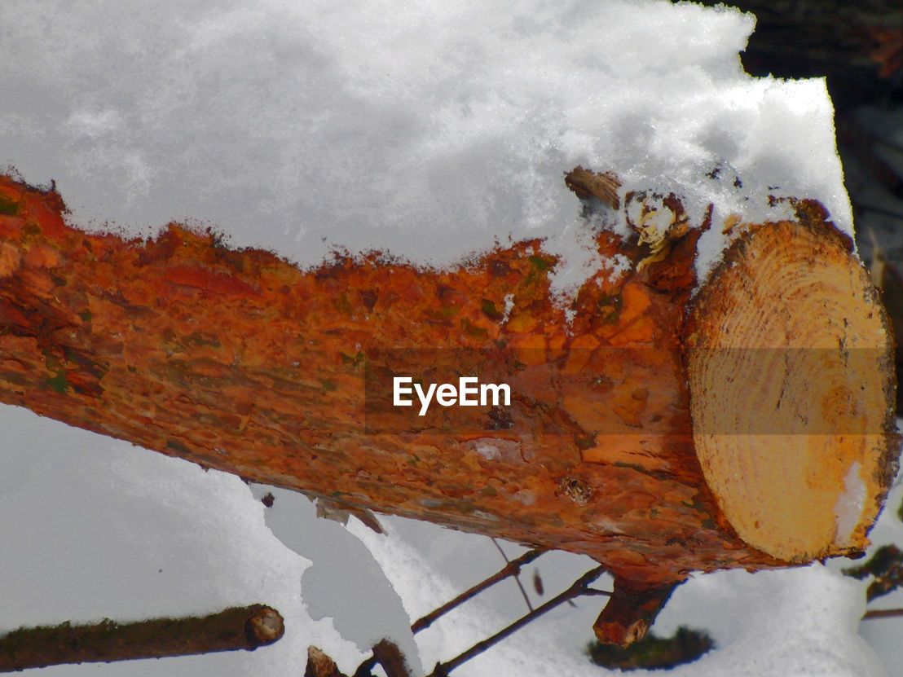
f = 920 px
1. If I'm looking through this camera, how far away is the thin twig @ (477, 588) in inches?
19.8 inches.
